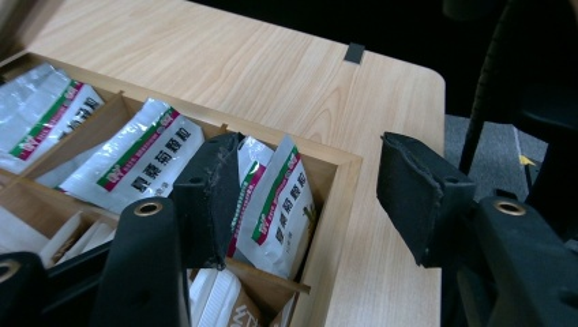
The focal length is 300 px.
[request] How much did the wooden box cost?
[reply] The photo can't tell us that.
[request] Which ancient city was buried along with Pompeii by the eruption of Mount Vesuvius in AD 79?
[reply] Herculaneum was also buried by that eruption.
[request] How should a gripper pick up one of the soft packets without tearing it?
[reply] Pinch it gently and lift slowly.
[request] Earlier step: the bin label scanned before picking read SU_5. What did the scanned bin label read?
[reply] SU_5
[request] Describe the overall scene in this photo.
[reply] A light wood-grain tabletop holds a wooden box divided into compartments, with silvery-white packets and other packaged items inside. Two black gripper fingers reach in from the bottom of the view. Beyond the table the background is dark, with some grey floor visible on the right.
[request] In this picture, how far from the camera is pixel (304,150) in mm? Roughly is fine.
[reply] That's 165 mm.
